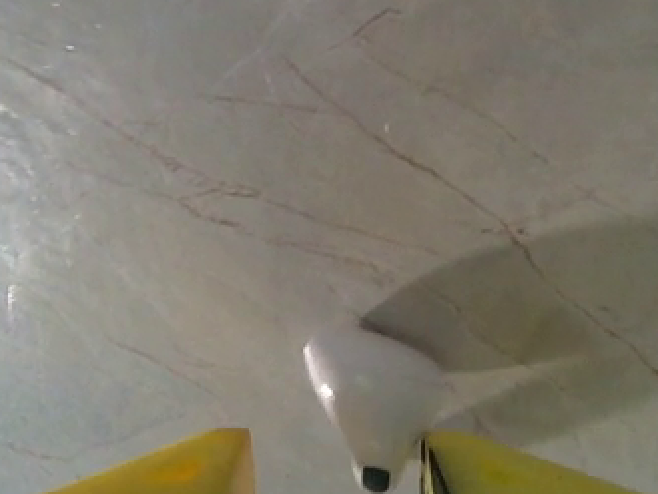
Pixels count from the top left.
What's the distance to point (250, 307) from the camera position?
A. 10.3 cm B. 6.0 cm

A

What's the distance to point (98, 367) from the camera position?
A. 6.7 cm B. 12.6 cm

B

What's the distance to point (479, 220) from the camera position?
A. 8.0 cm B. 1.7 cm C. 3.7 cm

A

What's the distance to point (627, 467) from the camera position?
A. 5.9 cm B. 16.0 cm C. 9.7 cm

C

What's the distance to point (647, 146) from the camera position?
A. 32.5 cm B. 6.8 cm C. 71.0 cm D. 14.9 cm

B

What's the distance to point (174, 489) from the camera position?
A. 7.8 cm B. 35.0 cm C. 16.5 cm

A

